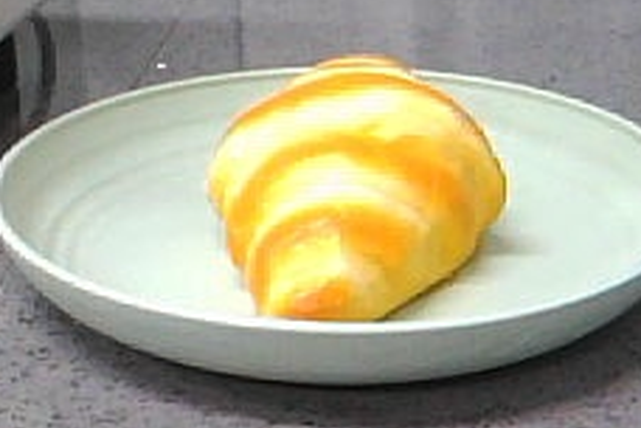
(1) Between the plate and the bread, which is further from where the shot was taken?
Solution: The plate.
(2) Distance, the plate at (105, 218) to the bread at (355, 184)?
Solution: About 95 mm.
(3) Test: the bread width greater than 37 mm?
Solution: Yes.
